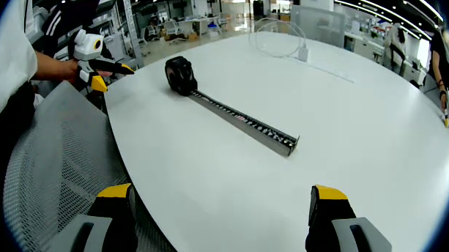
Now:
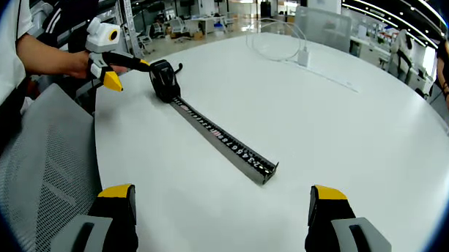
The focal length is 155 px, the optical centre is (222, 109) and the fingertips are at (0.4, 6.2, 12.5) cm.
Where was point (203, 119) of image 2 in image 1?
[226, 108]
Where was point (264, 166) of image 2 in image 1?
[288, 140]
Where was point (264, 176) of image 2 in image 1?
[289, 148]
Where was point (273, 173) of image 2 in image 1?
[295, 146]
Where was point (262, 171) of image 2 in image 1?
[287, 144]
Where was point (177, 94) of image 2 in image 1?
[194, 88]
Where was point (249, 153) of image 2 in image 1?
[273, 131]
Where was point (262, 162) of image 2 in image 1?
[285, 137]
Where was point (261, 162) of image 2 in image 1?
[284, 137]
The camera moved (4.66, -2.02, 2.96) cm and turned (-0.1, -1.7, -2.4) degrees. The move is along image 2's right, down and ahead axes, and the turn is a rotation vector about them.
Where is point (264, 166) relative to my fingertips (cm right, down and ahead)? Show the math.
In image 1: (288, 140)
Lens distortion: too large to triangulate
Depth by eye ≈ 17.3 cm
Right of the camera ≈ 5.0 cm
Down from the camera ≈ 6.8 cm
Offset = (right, down, depth) - fingertips = (5.0, 6.8, 17.3) - (0.4, 6.2, 12.5) = (4.6, 0.6, 4.8) cm
Is that point where the fingertips would close? no
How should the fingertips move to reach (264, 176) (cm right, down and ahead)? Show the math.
In image 1: (289, 148)
Lens distortion: too large to triangulate
Depth by eye ≈ 16.2 cm
Right of the camera ≈ 4.7 cm
Down from the camera ≈ 7.7 cm
Offset = (right, down, depth) - fingertips = (4.7, 7.7, 16.2) - (0.4, 6.2, 12.5) = (4.3, 1.5, 3.7) cm
Is that point where the fingertips would close? no
